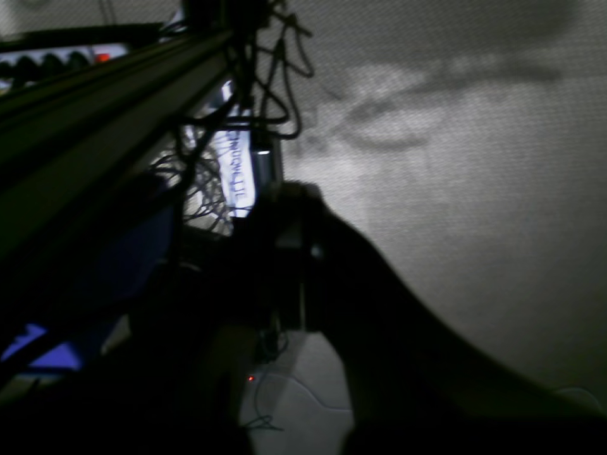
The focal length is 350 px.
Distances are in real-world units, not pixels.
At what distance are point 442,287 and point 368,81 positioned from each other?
0.56m

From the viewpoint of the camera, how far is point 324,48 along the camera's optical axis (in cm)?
62.1

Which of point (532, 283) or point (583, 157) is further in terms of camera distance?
point (532, 283)

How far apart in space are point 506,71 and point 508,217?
0.32 m

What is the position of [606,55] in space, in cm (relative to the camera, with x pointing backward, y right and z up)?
(-60.8, 52.9, 30.0)

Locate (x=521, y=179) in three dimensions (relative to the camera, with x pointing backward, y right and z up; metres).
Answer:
(-0.741, 0.461, 0.101)

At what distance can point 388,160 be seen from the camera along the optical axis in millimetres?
729

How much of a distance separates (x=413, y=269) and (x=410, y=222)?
0.468 feet

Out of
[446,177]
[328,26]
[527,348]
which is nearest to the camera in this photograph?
[328,26]

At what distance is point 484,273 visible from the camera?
87.8 cm

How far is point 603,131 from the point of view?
682 mm

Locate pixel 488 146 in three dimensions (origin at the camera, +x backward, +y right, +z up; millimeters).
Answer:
(-705, 372, 162)

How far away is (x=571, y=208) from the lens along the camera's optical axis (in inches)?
30.51

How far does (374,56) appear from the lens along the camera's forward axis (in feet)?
2.04

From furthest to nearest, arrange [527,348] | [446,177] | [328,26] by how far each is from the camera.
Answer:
1. [527,348]
2. [446,177]
3. [328,26]

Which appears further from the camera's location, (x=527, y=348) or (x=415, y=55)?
(x=527, y=348)

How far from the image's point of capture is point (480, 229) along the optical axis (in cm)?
81.0

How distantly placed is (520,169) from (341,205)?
1.241 feet

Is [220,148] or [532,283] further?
[532,283]

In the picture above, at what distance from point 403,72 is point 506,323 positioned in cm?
74.4

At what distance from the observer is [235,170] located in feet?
2.17

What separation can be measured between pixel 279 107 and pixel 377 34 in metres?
0.21

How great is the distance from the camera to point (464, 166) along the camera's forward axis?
2.389 feet
